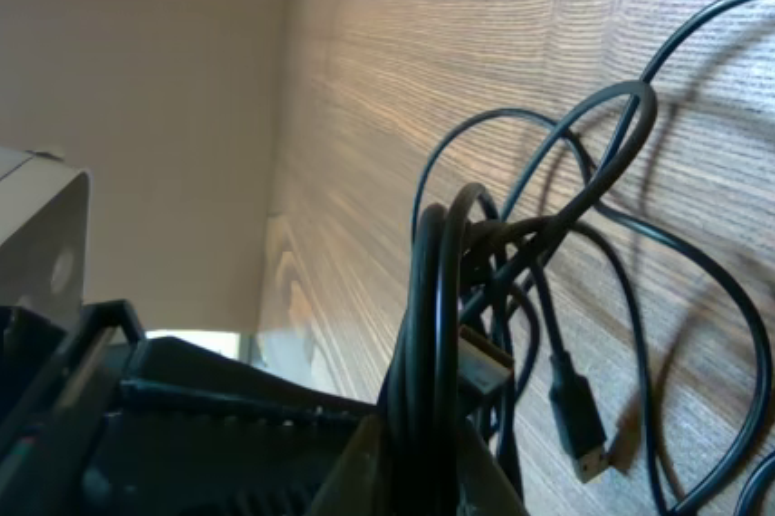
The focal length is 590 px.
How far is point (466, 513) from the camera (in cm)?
6.6
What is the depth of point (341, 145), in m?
0.515
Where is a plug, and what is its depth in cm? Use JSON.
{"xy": [569, 395], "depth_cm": 20.2}
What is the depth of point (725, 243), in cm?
16.1
